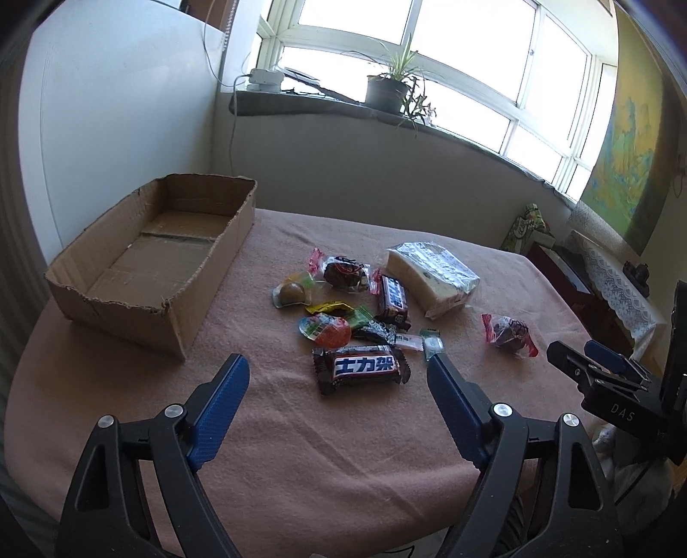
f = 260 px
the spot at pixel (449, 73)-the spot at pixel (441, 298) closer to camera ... spot at pixel (441, 298)
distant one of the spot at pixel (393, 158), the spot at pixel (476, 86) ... spot at pixel (476, 86)
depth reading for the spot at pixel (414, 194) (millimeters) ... 826
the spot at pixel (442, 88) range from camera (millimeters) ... 1166
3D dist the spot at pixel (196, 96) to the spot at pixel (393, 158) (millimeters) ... 598
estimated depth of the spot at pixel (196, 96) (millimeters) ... 462
